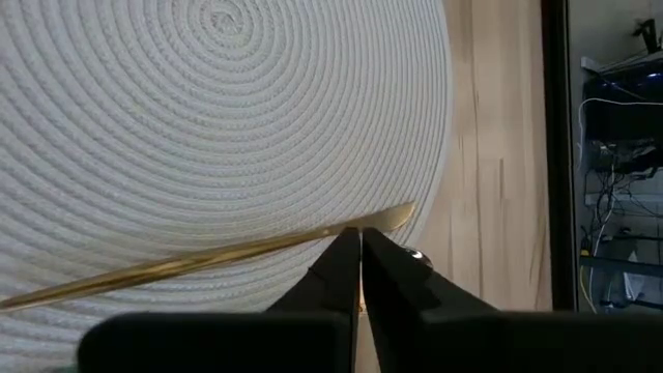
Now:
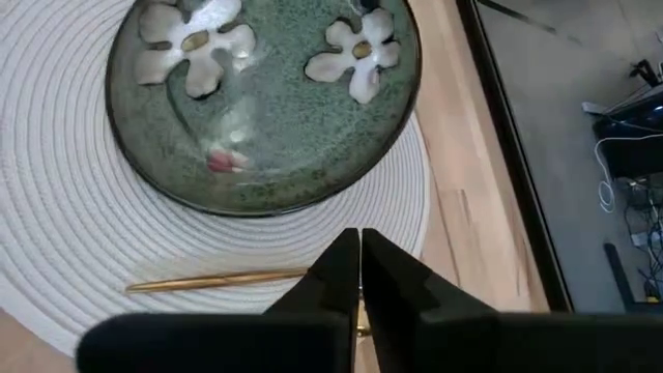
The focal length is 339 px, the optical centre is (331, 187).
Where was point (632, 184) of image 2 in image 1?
[602, 148]
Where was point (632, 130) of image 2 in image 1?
[621, 93]
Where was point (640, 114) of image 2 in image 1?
[633, 79]
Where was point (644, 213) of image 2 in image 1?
[603, 177]
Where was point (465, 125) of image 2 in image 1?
[516, 78]
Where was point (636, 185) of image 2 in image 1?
[605, 149]
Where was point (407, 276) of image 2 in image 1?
on the gripper
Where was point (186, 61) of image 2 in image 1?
out of view
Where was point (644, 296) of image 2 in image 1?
[580, 250]
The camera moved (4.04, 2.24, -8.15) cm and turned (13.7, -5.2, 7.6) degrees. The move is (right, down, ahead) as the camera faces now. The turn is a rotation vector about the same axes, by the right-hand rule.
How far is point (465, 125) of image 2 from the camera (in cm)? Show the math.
Match in image 1: (516, 78)
Lens distortion: small
With the camera's turn undone = (516, 78) rotated by (-13.7, 5.2, -7.6) degrees = (535, 134)
Parallax in x = 535 - 465 = 70 px
Pixels from centre = 535 - 331 = 204 px
Depth = (focal length · move right - pixels from centre · move ahead) / parallax = (339 · 4.04 - 204 · (-8.15)) / 70 = (1369.56 - (-1662.6)) / 70 = 3032.16 / 70 = 43.3 cm
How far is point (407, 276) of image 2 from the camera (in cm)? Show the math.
Match in image 1: it moves with the camera, so can't triangulate
Estimated depth ≈ 7.1 cm
